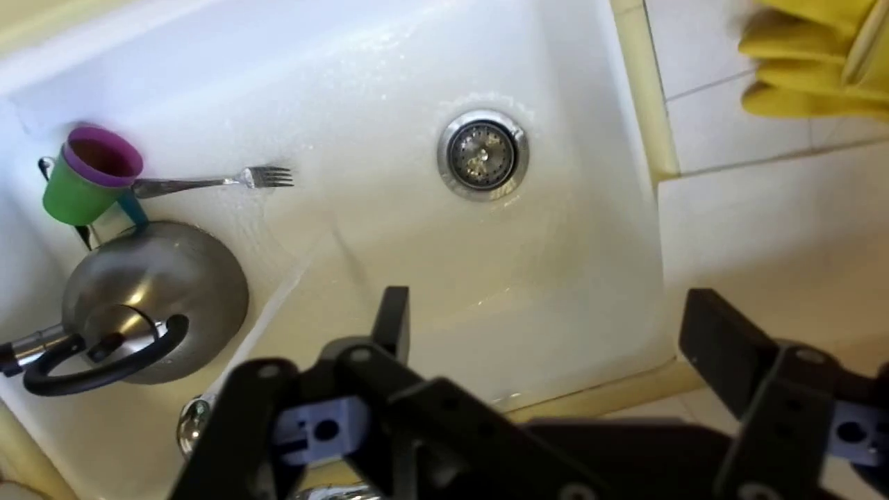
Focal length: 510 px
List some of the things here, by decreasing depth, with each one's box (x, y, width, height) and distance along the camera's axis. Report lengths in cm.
1. white sink: [0, 0, 673, 500]; 65.9 cm
2. silver fork: [132, 165, 162, 34]; 62.1 cm
3. metal sink strainer: [438, 110, 91, 91]; 61.8 cm
4. purple cup: [62, 126, 81, 62]; 59.5 cm
5. green cup: [43, 126, 100, 100]; 57.5 cm
6. metal kettle: [0, 222, 249, 174]; 55.5 cm
7. yellow rubber glove: [739, 0, 150, 119]; 35.6 cm

